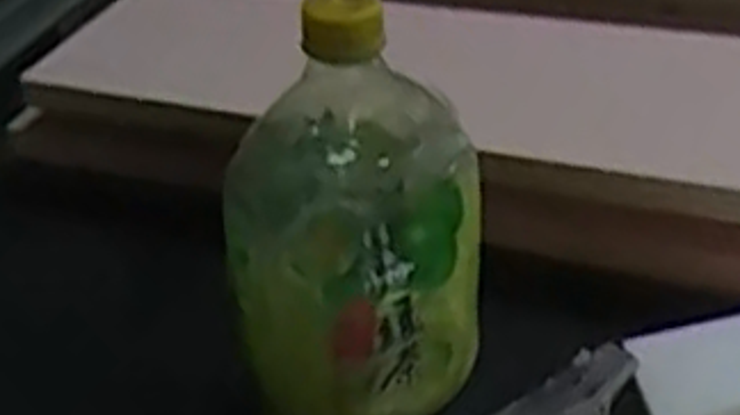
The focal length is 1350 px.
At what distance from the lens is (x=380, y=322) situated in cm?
54.0

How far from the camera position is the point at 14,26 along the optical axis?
2.160 m

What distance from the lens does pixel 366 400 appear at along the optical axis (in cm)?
55.5

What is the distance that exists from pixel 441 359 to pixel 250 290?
0.089 metres

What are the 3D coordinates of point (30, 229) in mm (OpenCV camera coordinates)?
(-177, 11, 713)

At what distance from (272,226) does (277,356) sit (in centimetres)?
6.1

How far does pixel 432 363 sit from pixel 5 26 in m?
1.720

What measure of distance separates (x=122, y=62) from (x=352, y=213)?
0.336 metres

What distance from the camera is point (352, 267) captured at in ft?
1.732

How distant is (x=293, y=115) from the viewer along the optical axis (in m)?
0.546

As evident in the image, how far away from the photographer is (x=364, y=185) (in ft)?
1.668

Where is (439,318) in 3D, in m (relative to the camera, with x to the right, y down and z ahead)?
(0.029, 0.046, 0.558)

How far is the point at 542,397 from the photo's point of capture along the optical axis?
57.2cm

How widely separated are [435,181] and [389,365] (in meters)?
0.079

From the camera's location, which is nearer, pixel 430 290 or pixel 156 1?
pixel 430 290

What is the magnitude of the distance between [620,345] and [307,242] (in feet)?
0.508

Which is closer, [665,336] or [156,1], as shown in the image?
[665,336]

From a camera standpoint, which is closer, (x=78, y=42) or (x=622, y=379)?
(x=622, y=379)

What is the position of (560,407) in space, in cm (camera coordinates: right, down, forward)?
(8.0, 8.4, 56.3)

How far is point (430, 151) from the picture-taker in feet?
1.733

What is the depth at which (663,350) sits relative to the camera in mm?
580
